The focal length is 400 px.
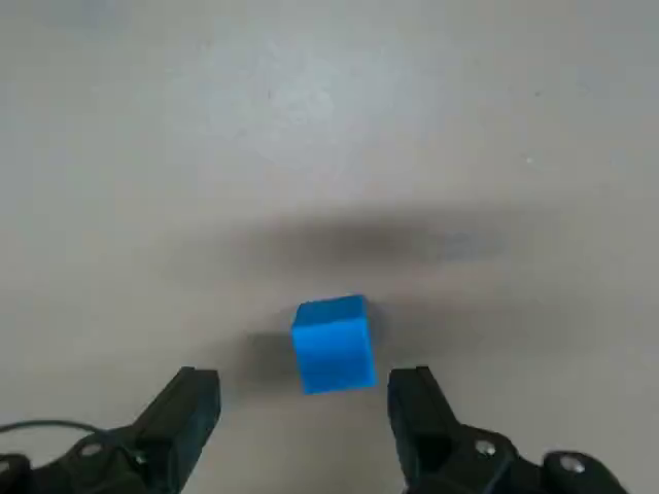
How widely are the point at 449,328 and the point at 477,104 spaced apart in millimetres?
115

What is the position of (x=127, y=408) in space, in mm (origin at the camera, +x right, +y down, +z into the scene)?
(-119, 91, 229)

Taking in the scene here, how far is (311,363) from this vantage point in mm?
180

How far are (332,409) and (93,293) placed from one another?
146mm

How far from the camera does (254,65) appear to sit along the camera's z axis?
0.189 m

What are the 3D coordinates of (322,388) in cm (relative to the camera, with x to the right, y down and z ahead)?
(-0.5, 6.3, 18.2)

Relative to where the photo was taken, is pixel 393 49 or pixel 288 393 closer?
pixel 393 49

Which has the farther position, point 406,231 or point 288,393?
point 288,393

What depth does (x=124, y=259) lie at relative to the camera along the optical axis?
211mm

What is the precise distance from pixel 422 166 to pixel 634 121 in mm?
104

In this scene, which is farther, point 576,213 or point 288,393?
point 288,393

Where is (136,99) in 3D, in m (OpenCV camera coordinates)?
(-0.096, -0.075, 0.194)

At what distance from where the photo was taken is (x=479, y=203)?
0.658ft

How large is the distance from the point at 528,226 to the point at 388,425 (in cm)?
13.4

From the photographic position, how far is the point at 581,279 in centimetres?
20.8

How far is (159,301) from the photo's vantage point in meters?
0.215

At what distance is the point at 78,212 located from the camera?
0.675 feet

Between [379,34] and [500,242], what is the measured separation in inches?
4.66

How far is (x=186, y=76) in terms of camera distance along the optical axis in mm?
191

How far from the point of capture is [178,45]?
18.8cm

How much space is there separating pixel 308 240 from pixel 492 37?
13.1cm
